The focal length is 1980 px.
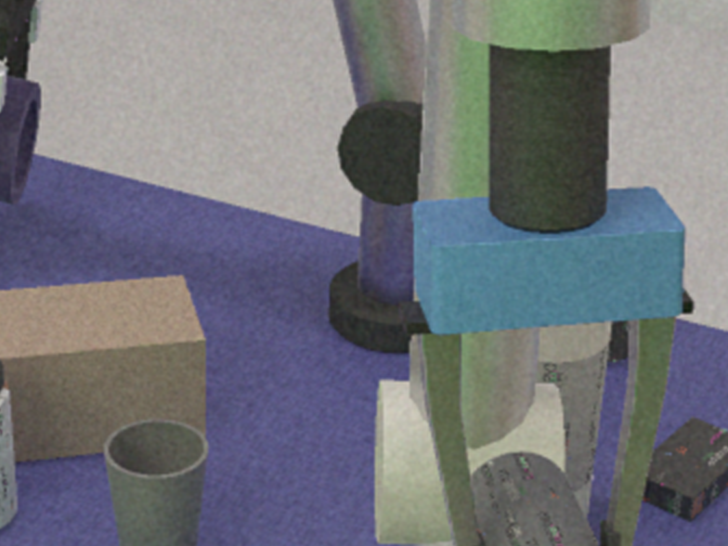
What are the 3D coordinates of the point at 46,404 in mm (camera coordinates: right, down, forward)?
(-229, 96, 1464)

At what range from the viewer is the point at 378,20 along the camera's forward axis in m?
1.52

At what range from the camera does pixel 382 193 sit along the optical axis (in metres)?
1.57

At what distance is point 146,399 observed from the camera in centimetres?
148.3

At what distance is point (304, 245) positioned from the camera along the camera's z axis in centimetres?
178.4

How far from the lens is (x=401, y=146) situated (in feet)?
5.07

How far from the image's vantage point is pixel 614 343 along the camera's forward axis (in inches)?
63.71

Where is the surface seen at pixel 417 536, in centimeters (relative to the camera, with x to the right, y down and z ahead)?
(3.1, 15.8, 119.1)

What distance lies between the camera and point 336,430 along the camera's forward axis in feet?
5.04

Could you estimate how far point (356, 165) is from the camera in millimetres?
1565

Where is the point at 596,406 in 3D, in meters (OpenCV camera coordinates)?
(0.163, 0.093, 1.385)

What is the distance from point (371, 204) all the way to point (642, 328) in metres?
0.80

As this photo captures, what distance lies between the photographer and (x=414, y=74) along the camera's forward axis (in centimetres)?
154.4
